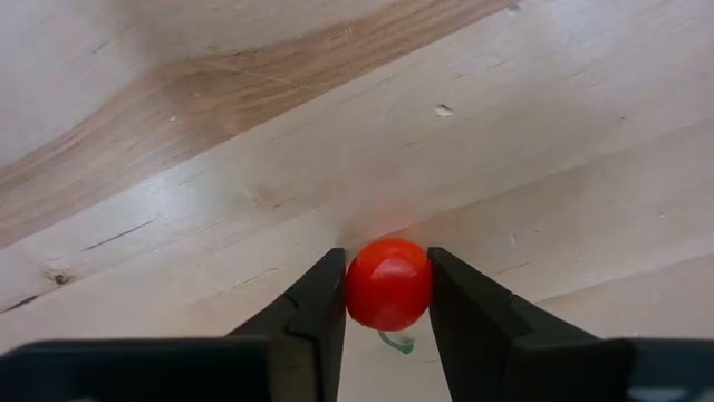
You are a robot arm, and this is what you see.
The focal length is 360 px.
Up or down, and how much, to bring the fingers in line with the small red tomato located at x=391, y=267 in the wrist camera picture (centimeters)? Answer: 0.8 cm up
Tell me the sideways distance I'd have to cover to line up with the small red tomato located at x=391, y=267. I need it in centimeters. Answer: 0.2 cm to the left
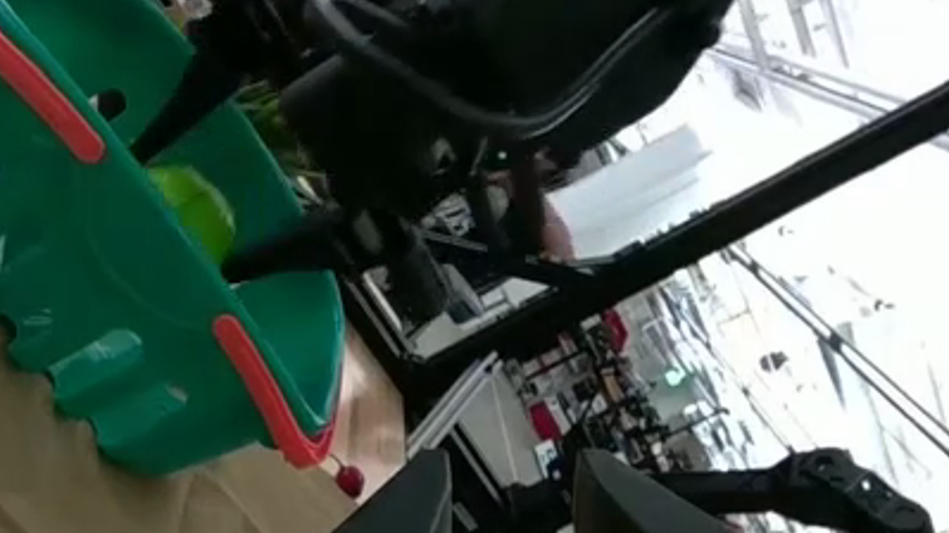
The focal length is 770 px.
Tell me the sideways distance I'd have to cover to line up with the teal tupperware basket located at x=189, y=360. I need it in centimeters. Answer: 11.1 cm to the left
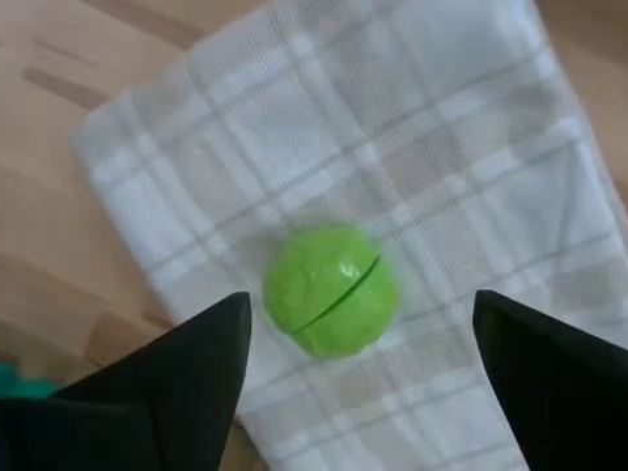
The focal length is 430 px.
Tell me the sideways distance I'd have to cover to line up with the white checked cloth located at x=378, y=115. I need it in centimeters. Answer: 0.9 cm to the right
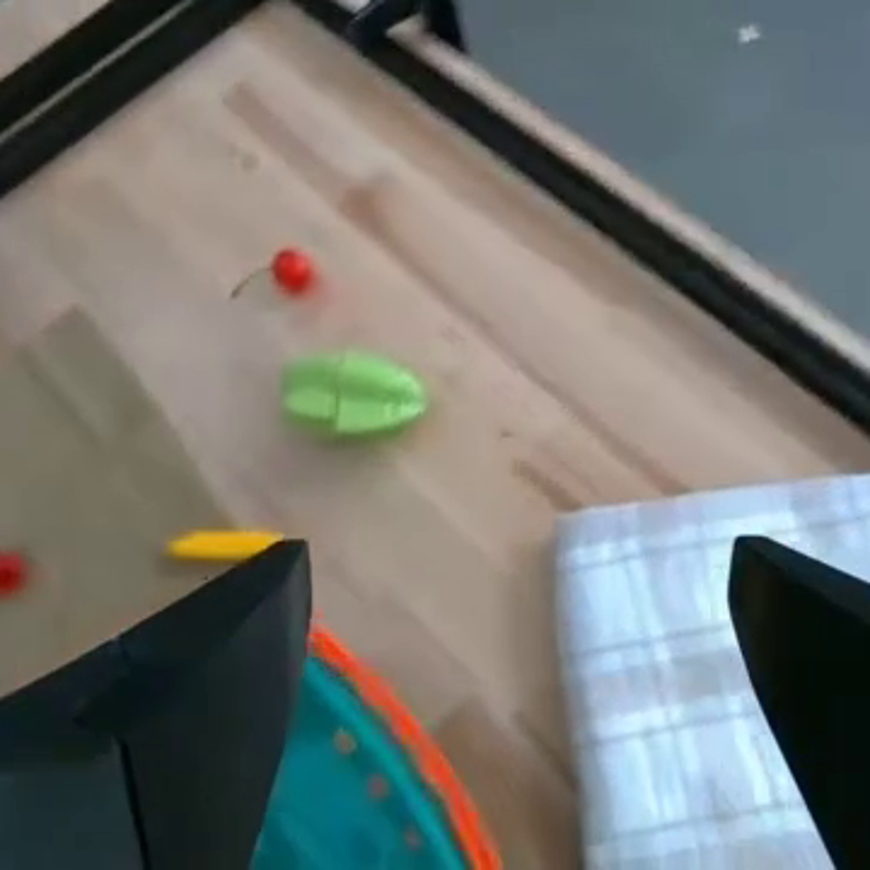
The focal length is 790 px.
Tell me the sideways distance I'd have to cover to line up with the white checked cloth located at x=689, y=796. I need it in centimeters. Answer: 8.9 cm to the right
